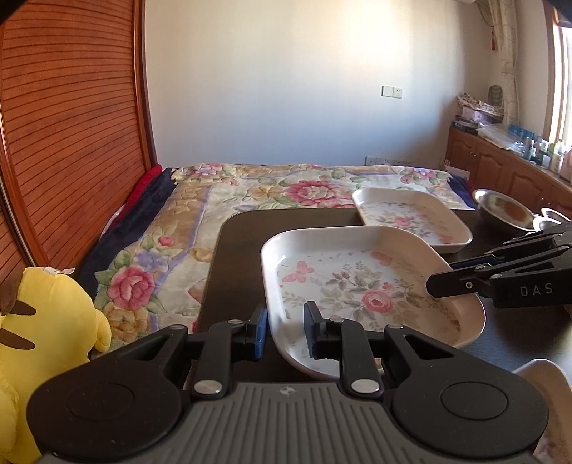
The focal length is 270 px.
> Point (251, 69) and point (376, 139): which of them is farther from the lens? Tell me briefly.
Point (376, 139), by depth.
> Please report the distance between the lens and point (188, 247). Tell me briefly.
Roughly 65.8 cm from the viewpoint.
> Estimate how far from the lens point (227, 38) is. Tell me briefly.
About 132.4 cm.
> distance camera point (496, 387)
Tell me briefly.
Its depth is about 4.7 cm.
